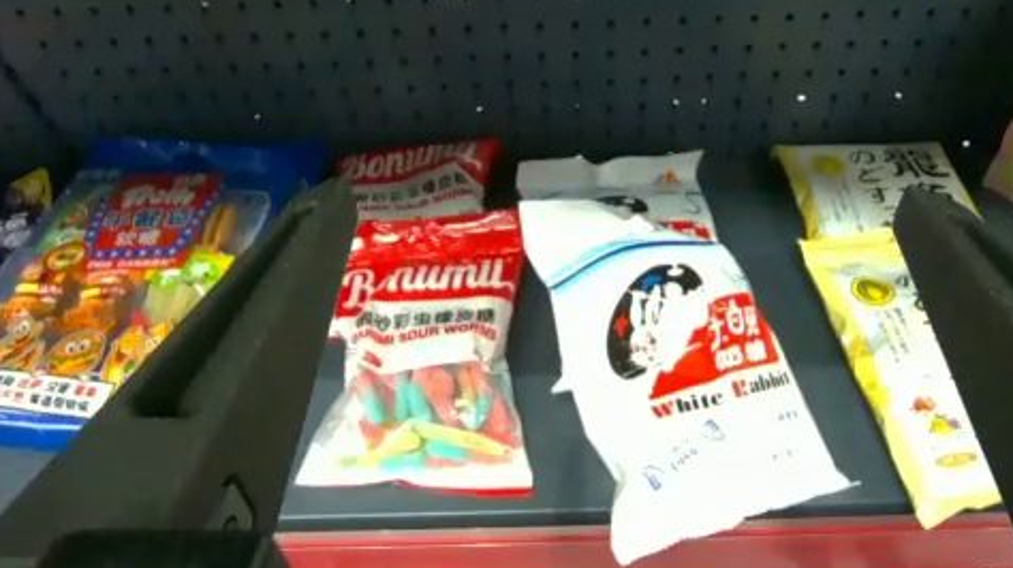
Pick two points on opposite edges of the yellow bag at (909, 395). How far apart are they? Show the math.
Real size ≈ 16.2 cm
Edge pixels: (845, 237), (956, 510)
Size in pixels = √((956 − 845)² + (510 − 237)²) = 295 px
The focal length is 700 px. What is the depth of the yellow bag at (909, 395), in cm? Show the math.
Depth = focal length × real size / size in pixels = 700 × 16.2 / 295 = 38.4 cm
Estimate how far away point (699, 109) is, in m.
0.47
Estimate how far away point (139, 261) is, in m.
0.39
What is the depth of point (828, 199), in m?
0.45
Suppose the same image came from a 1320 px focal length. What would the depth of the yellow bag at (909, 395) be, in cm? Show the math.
Depth = focal length × real size / size in pixels = 1320 × 16.2 / 295 = 72.5 cm
